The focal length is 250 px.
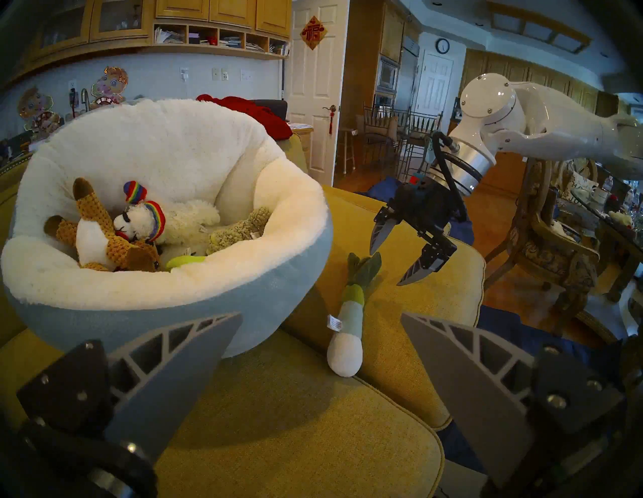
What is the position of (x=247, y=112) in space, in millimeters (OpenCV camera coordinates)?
(-275, -515, 862)

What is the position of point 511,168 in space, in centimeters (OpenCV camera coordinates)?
(273.2, -116.9, 314.4)

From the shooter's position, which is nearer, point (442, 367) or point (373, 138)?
point (442, 367)

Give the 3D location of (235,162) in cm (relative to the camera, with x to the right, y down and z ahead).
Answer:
(-16.7, -17.2, 46.4)

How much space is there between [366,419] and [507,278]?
6.471 feet

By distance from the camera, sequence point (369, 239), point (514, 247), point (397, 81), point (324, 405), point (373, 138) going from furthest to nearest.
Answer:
point (397, 81), point (373, 138), point (514, 247), point (369, 239), point (324, 405)

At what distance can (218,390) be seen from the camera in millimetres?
294

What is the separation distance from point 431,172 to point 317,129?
8.457 feet

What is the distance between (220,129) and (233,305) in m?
0.346

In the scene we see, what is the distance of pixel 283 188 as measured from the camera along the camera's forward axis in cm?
41.1

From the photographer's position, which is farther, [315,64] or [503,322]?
[315,64]

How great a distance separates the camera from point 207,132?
1.293 feet

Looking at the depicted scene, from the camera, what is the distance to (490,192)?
11.482 feet

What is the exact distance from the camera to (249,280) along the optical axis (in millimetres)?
222

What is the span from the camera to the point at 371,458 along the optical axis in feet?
0.815

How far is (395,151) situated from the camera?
12.211ft

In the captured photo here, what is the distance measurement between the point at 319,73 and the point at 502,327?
8.864 ft

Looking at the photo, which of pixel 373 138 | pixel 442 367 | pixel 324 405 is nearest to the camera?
pixel 442 367

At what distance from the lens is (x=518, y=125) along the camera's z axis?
28.2 centimetres

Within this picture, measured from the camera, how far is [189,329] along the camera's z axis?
8.5 centimetres

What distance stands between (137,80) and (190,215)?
196.1 centimetres

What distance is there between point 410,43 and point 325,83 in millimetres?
2548

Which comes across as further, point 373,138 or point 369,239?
point 373,138
